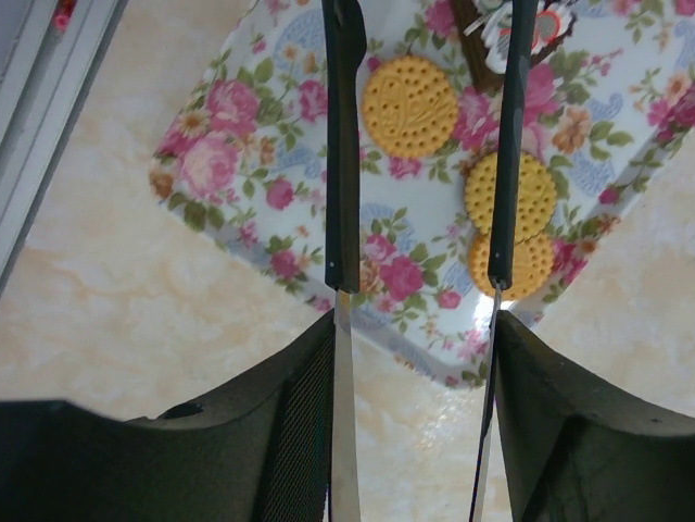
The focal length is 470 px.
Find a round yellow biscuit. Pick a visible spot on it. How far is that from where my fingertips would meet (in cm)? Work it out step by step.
Where the fingertips would meet: pixel (418, 322), depth ~ 14.9 cm
Round yellow biscuit: pixel (408, 95), depth ~ 22.8 cm
Forward = object depth - fingertip depth = 22.8 - 14.9 = 7.9 cm
Right of the fingertips ~ -0.5 cm
Down from the fingertips ~ -10.0 cm
Straight-line distance = sqrt(forward**2 + right**2 + down**2) = sqrt(7.9**2 + (-0.5)**2 + (-10.0)**2) = 12.8 cm
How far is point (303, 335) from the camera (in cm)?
12.0
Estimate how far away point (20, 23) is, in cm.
21.4
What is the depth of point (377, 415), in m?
0.289
